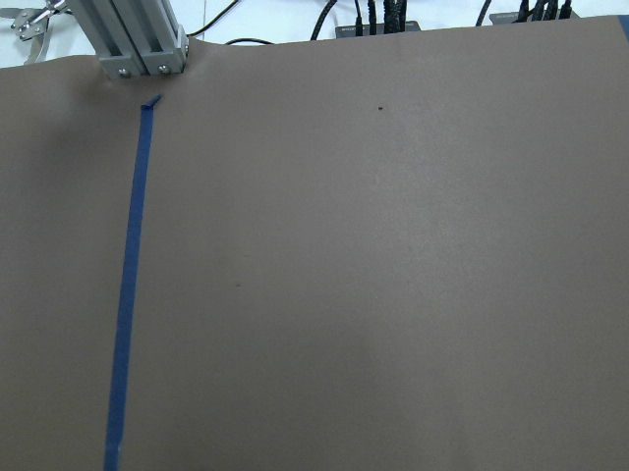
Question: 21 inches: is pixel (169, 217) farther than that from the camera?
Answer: no

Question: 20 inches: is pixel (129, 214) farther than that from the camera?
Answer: no

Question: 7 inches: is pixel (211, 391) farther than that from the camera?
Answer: yes

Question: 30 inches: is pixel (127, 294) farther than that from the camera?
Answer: no

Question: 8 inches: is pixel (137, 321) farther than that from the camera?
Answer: yes

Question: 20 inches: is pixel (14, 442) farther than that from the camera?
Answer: no

